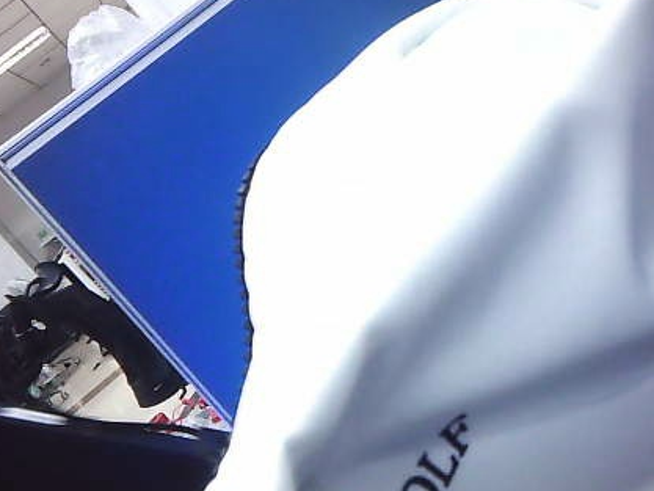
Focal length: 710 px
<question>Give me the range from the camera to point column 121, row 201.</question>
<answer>64.2 cm</answer>
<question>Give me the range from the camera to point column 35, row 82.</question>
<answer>429.1 cm</answer>
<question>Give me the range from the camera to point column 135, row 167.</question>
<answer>64.4 cm</answer>
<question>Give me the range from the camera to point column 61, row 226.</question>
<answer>63.5 cm</answer>
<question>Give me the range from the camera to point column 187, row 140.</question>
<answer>65.1 cm</answer>
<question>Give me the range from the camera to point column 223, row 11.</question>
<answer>65.5 cm</answer>
